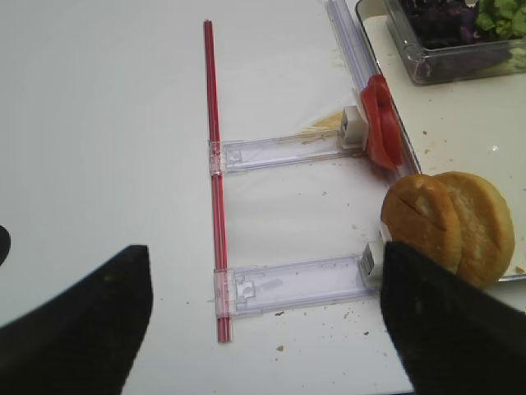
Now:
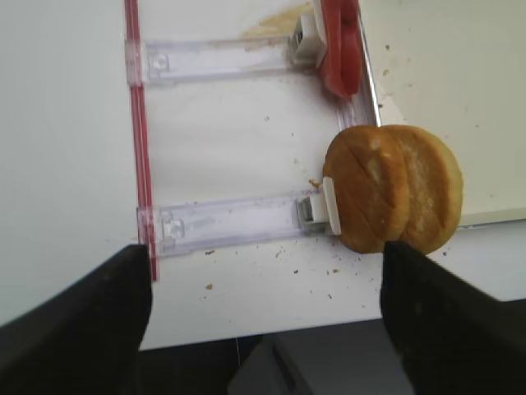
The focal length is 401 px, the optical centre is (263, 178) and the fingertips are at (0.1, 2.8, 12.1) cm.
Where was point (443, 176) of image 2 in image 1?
[487, 201]
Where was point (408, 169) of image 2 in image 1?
[455, 205]
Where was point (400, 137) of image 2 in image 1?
[443, 181]
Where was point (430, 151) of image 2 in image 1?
[470, 183]
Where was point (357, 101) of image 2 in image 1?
[402, 169]
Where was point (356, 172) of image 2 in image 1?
[407, 214]
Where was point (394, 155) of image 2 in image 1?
[437, 188]
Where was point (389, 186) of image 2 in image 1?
[437, 212]
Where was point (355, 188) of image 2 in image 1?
[409, 229]
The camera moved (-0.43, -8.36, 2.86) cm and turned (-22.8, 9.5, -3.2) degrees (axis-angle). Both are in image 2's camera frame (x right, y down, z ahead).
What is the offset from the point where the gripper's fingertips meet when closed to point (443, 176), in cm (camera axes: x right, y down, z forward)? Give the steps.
Match in image 1: (487, 201)
Lens distortion: small
Corrected for the turn = (487, 201) rotated by (22.8, -9.5, 3.2) degrees = (418, 51)
Disparity in y = 51 − 176 = -125 px
Pixels from centre = 51 − 178 = -127 px
Depth = (focal length × move down − pixels from centre × move ahead) ÷ disparity = (401 × (-8.36) − (-127) × 2.86) ÷ (-125) = (-3352.36 − (-363.22)) ÷ (-125) = -2989.14 ÷ (-125) = 23.9 cm
Right of the camera = (x − centre x) × depth ÷ focal length = (443 − 263) × 23.9 ÷ 401 = 10.7 cm
Down from the camera = (y − centre y) × depth ÷ focal length = (176 − 178) × 23.9 ÷ 401 = -0.1 cm
Offset = (right, down, depth) − fingertips = (10.7, -0.1, 23.9) − (0.1, 2.8, 12.1) = (10.6, -2.9, 11.8) cm
Would the fingertips close on that exact spot? no
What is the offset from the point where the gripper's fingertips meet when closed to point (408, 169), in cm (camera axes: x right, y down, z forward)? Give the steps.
Match in image 1: (455, 205)
Lens distortion: small
Corrected for the turn = (455, 205) rotated by (22.8, -9.5, 3.2) degrees = (388, 53)
Disparity in y = 53 − 169 = -116 px
Pixels from centre = 53 − 178 = -125 px
Depth = (focal length × move down − pixels from centre × move ahead) ÷ disparity = (401 × (-8.36) − (-125) × 2.86) ÷ (-116) = (-3352.36 − (-357.5)) ÷ (-116) = -2994.86 ÷ (-116) = 25.8 cm
Right of the camera = (x − centre x) × depth ÷ focal length = (408 − 263) × 25.8 ÷ 401 = 9.3 cm
Down from the camera = (y − centre y) × depth ÷ focal length = (169 − 178) × 25.8 ÷ 401 = -0.6 cm
Offset = (right, down, depth) − fingertips = (9.3, -0.6, 25.8) − (0.1, 2.8, 12.1) = (9.2, -3.4, 13.7) cm
Would the fingertips close on that exact spot? no
